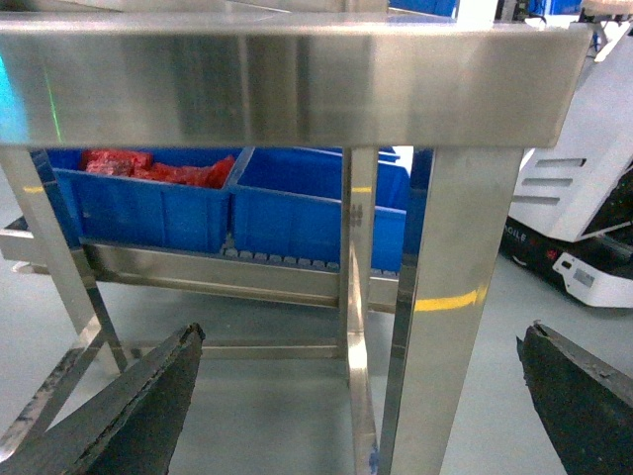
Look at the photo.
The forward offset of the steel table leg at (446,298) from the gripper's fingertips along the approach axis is 7.9 cm.
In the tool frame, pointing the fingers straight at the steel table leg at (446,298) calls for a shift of 5.0 cm to the right and 4.8 cm down.
